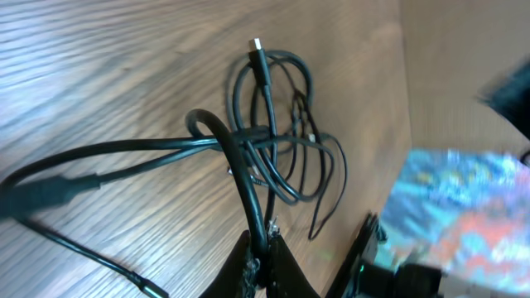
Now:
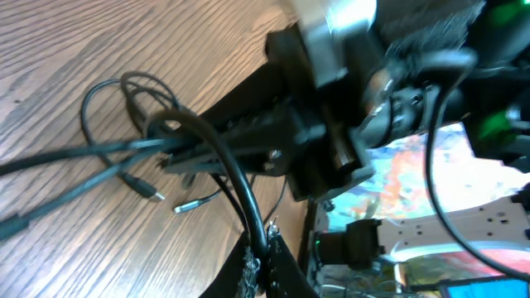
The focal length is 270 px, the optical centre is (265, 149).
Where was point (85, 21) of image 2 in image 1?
out of view
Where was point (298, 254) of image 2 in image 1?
[337, 273]
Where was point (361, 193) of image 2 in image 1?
[410, 237]
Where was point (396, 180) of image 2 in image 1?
[456, 238]
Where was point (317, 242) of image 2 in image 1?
[361, 269]
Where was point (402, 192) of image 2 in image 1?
[458, 252]
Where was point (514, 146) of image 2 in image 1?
moved
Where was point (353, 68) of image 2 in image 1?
moved
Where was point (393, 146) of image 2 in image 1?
[467, 203]
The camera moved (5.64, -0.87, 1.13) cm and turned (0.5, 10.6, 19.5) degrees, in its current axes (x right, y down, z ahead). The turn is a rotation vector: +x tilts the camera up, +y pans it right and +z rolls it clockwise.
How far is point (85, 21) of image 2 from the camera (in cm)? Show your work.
Match in image 1: out of view, so can't triangulate
Depth ~ 27.6 cm
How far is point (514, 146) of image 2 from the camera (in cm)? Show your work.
Match in image 1: it moved, so can't triangulate
Depth ~ 17.0 cm
